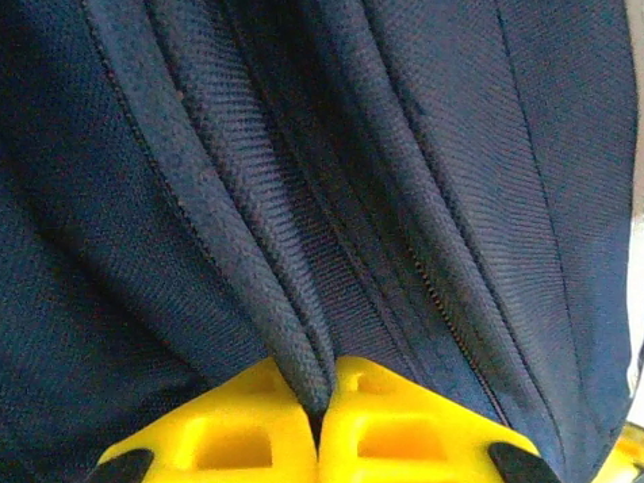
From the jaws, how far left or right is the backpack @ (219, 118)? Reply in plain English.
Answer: Roughly 1.4 cm to the left for the backpack.
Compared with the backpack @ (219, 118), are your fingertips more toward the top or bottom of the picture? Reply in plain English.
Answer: The fingertips are nearer the bottom of the picture than the backpack @ (219, 118).
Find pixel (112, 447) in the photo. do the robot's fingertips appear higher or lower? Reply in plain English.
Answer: In the photo, the robot's fingertips appear higher than pixel (112, 447).
